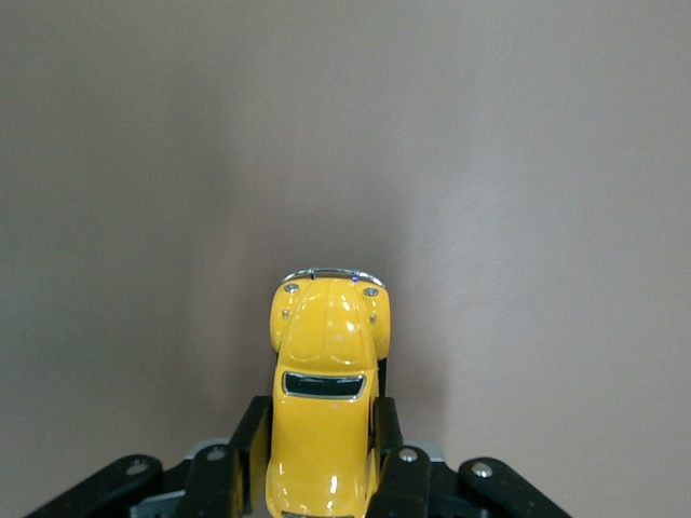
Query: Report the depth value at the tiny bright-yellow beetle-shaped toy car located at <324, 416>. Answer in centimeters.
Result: 13.9 centimeters from the camera.
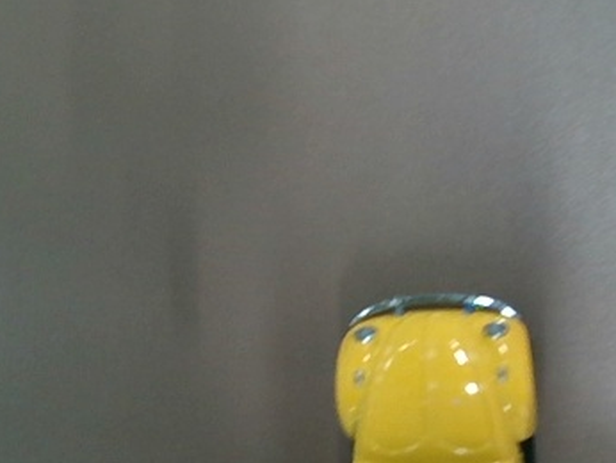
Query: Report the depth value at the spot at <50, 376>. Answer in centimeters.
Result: 21.0 centimeters from the camera.
